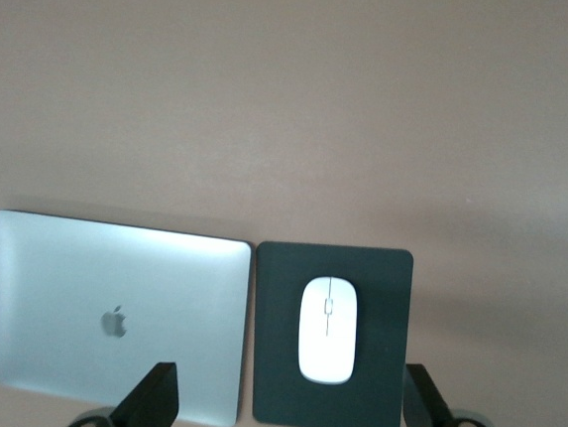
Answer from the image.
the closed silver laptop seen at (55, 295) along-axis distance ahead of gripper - 26.6 centimetres
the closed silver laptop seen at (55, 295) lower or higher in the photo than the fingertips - higher
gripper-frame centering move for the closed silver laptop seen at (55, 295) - left: 28.4 centimetres, down: 2.5 centimetres
